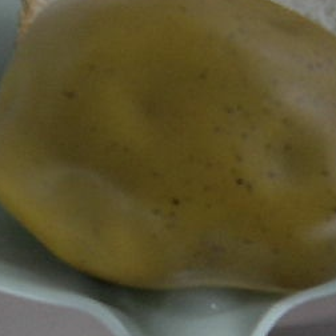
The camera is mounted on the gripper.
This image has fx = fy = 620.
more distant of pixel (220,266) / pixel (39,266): Pixel (39,266)
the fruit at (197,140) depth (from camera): 11.1 centimeters
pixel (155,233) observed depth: 11.2 centimeters
